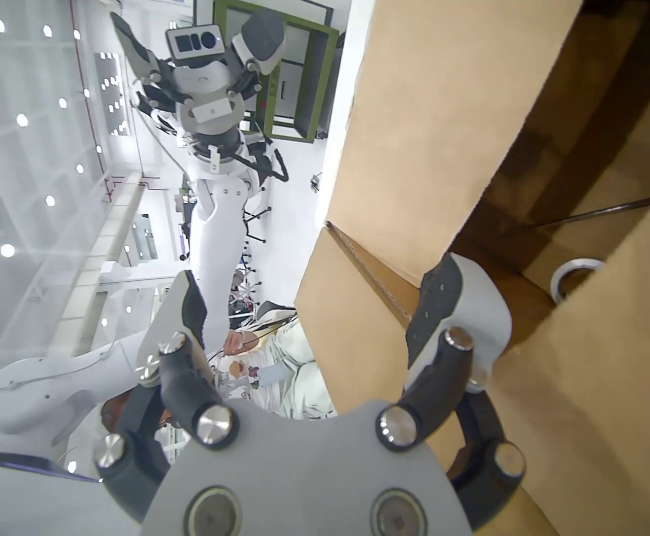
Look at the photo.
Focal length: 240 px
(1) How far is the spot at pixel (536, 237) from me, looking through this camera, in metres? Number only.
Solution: 0.204
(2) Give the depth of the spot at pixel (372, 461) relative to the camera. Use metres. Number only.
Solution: 0.051
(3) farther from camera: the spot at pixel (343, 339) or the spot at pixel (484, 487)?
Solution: spot at pixel (343, 339)
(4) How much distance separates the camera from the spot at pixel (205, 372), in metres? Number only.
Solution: 0.077
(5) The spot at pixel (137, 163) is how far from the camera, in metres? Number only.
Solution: 5.552
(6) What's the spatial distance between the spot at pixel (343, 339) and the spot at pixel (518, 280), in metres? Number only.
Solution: 0.172
